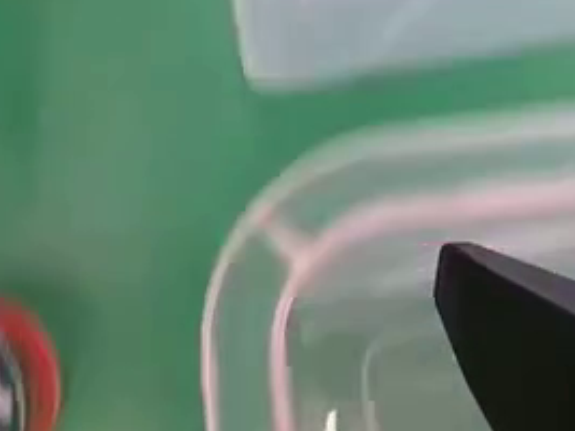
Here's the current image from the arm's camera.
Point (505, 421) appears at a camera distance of 10.2 cm.
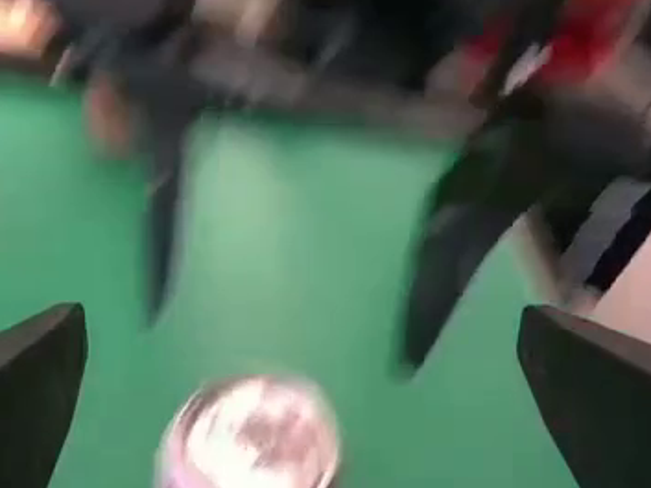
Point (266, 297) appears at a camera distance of 35.8 cm.
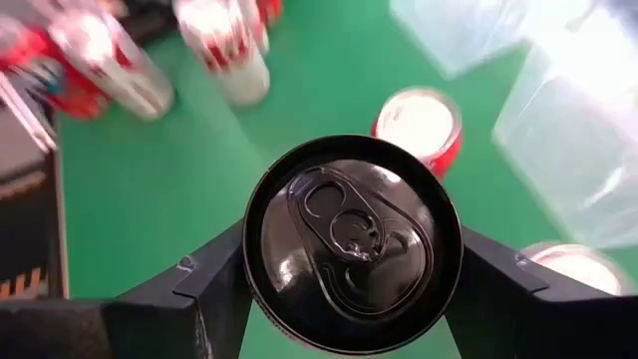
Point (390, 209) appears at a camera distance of 8.4 cm.
